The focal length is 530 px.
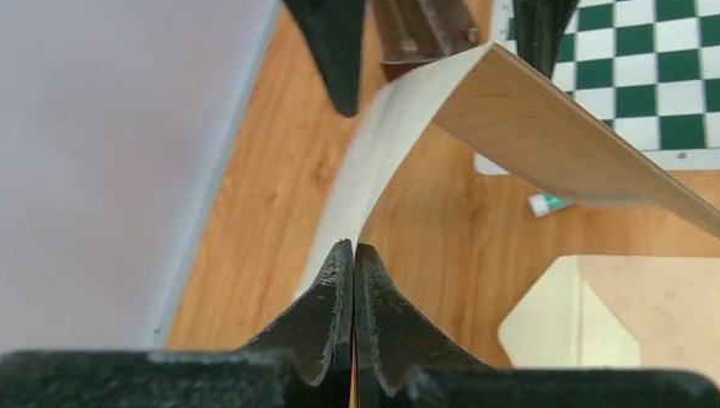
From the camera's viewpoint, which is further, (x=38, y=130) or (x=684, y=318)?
(x=38, y=130)

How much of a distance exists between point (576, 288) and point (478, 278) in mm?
86

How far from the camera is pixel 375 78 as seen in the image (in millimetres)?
657

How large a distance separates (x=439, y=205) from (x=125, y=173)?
0.353 metres

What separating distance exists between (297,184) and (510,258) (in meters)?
0.268

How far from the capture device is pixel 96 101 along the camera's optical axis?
565 mm

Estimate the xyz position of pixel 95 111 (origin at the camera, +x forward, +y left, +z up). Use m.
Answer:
(0.565, 0.284, 0.100)

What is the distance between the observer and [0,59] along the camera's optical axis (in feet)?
1.571

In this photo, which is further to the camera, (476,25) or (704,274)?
(476,25)

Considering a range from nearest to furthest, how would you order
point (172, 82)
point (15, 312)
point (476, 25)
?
point (15, 312)
point (476, 25)
point (172, 82)

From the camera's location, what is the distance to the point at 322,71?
0.220 meters

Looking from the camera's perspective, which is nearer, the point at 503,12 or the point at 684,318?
the point at 684,318

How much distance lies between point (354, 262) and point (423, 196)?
43.2 cm

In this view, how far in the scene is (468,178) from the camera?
54.3cm

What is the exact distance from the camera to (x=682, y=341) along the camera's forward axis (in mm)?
404

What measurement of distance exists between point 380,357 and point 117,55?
608mm

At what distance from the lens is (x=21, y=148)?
49.7 cm

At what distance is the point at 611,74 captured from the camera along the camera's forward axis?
52.6cm

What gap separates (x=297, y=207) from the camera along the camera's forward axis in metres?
0.619

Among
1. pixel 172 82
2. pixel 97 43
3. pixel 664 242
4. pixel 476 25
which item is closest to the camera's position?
pixel 664 242

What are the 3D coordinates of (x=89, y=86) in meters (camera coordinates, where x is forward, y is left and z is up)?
(0.557, 0.287, 0.124)

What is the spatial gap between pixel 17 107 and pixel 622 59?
58.9 centimetres

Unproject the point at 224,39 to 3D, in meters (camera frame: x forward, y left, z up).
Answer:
(0.740, 0.191, 0.231)
